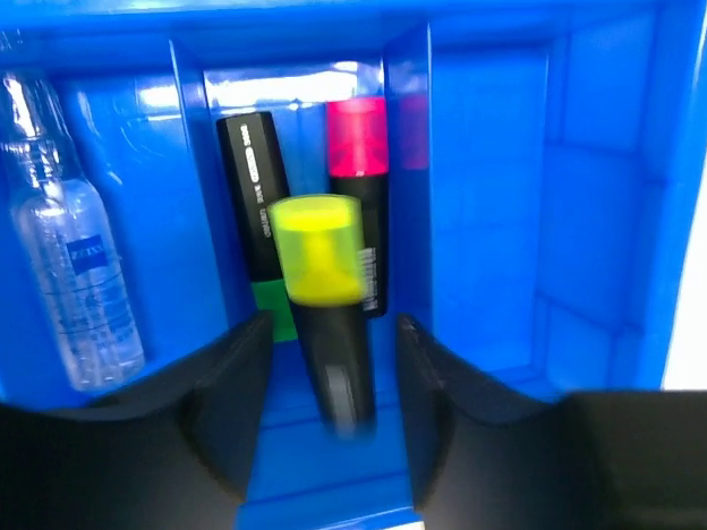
Input: I'd like the distance from the camera to the spot at pixel [347, 306].
Output: 16.2 cm.
Input: Point to a green-tipped highlighter. It may not be in the frame, in which case answer "unknown".
Output: [256, 199]
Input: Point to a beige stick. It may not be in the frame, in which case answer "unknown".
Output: unknown
Input: Is there a yellow highlighter in view? Yes or no?
Output: Yes.
Input: Point to the pink-capped tube, then give the depth in cm. It may not be in the frame, in which case answer "unknown".
Output: [357, 165], 19.4 cm
Input: Does this frame include the blue tray? Yes or no?
Output: Yes.
